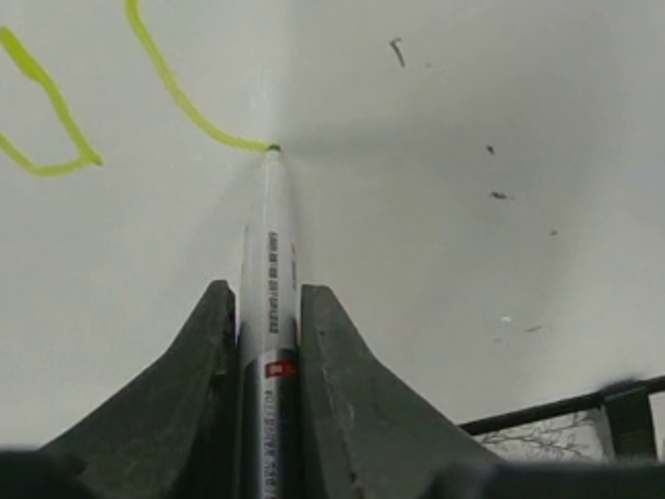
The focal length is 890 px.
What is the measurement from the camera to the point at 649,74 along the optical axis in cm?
21.2

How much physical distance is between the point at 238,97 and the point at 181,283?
0.184 ft

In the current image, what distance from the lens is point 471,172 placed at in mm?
223

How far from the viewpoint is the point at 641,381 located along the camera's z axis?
10.64 inches

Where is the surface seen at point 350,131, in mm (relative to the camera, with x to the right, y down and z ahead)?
(4, -28, 212)

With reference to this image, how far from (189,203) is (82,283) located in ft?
0.122

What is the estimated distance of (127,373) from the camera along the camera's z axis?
249 millimetres

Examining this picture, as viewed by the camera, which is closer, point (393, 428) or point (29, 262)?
point (393, 428)

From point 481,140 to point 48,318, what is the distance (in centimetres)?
12.2

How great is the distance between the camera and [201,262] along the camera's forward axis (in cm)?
22.9

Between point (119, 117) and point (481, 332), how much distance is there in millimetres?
119

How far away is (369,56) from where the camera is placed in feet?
0.658

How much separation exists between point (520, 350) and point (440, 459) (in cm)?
18.7

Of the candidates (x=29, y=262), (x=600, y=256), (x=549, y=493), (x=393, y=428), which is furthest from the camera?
(x=600, y=256)

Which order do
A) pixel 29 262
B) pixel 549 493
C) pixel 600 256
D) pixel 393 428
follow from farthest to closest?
pixel 600 256, pixel 29 262, pixel 393 428, pixel 549 493

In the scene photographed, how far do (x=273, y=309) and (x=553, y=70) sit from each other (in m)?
0.106

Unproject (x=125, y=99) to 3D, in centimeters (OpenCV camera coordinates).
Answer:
(-4.8, -3.5, 20.0)

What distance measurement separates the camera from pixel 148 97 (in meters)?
0.200

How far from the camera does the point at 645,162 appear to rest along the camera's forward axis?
0.745 feet

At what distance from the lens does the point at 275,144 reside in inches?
8.30

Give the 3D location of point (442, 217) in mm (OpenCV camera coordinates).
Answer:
(28, -8, 230)

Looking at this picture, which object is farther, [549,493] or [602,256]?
[602,256]

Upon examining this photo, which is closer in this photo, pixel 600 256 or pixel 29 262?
pixel 29 262
